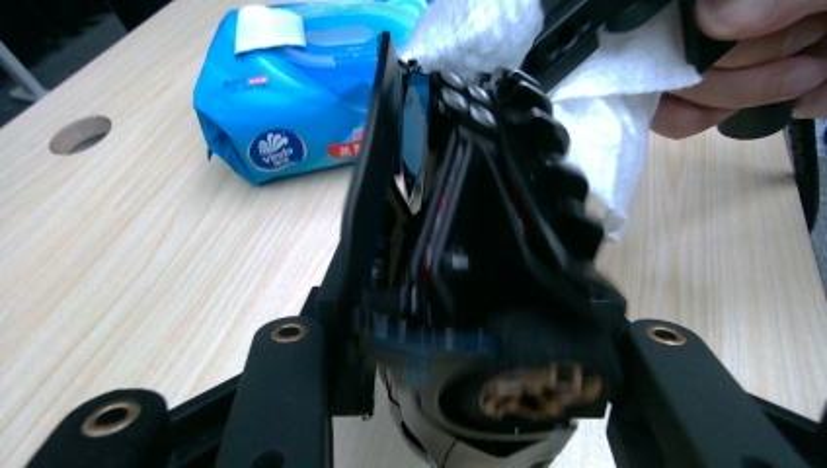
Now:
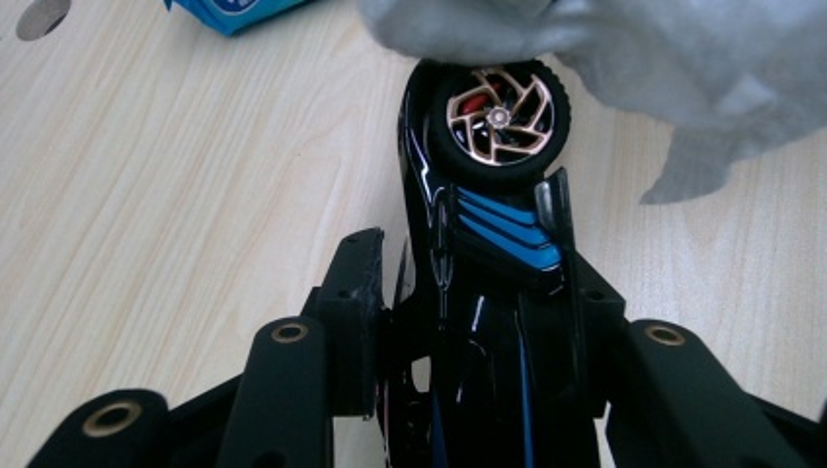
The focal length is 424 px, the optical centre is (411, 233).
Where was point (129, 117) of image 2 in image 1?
[142, 243]
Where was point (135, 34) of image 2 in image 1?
[165, 166]
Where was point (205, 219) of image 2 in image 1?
[200, 359]
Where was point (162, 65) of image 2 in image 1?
[186, 198]
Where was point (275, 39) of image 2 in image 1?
[298, 195]
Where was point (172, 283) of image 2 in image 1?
hidden
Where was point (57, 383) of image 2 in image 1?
out of view
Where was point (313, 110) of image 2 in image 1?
[324, 265]
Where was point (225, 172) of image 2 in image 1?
[229, 313]
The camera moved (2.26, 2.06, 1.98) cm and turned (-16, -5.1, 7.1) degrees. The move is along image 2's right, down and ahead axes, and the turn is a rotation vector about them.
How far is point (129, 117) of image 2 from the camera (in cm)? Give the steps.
Match in image 1: (142, 243)
Lens distortion: small
Without the rotation = (142, 243) rotated by (16, 5.1, -7.1) degrees = (183, 156)
Disparity in x = 183 - 129 = 54 px
Pixels from centre = 183 - 411 = -228 px
Depth = (focal length * move right - pixels from centre * move ahead) / disparity = (424 * 2.26 - (-228) * 1.98) / 54 = (958.24 - (-451.44)) / 54 = 1409.68 / 54 = 26.1 cm
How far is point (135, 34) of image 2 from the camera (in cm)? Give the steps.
Match in image 1: (165, 166)
Lens distortion: small
Without the rotation = (165, 166) rotated by (16, 5.1, -7.1) degrees = (183, 73)
Disparity in x = 183 - 135 = 48 px
Pixels from centre = 183 - 411 = -228 px
Depth = (focal length * move right - pixels from centre * move ahead) / disparity = (424 * 2.26 - (-228) * 1.98) / 48 = (958.24 - (-451.44)) / 48 = 1409.68 / 48 = 29.4 cm
